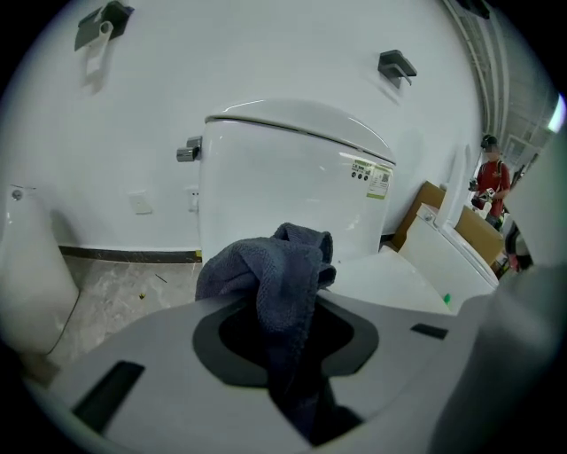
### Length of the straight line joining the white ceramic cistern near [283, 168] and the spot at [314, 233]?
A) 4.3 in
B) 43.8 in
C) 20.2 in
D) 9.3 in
A)

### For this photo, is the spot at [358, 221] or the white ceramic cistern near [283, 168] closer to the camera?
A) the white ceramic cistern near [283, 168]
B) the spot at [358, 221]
A)

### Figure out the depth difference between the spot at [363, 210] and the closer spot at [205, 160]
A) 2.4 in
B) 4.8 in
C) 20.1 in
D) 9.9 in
B)

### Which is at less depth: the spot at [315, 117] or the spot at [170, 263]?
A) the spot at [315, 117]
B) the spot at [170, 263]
A)

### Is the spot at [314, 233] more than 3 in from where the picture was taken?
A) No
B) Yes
B)

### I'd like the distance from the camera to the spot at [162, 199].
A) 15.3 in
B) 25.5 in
A)

